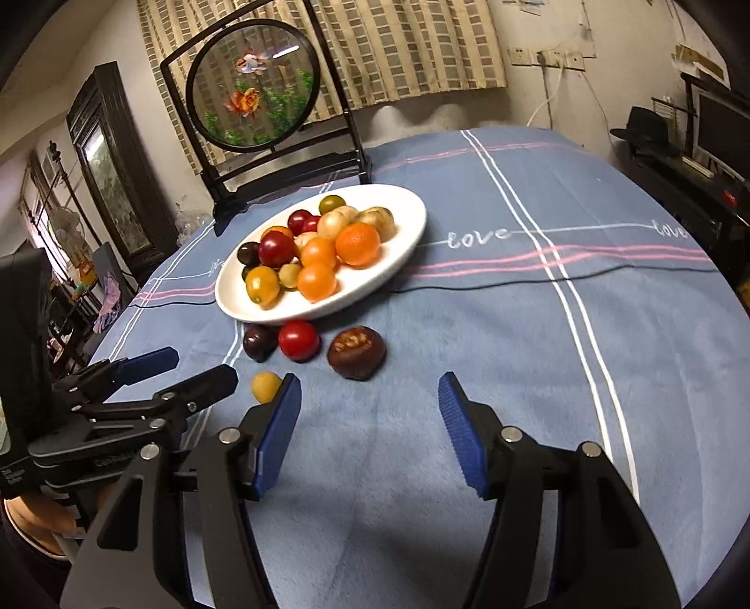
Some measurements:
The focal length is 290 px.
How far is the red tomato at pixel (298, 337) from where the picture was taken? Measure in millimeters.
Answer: 219 millimeters, roughly.
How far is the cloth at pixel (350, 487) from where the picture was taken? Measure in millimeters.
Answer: 144 millimeters, roughly.
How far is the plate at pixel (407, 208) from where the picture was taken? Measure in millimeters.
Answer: 319 millimeters, roughly.
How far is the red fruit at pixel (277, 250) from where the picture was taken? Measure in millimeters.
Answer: 284 millimeters, roughly.
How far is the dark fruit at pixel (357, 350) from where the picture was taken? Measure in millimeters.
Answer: 195 millimeters, roughly.
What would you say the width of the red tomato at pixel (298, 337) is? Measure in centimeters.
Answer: Around 3.2 centimeters, I'd say.
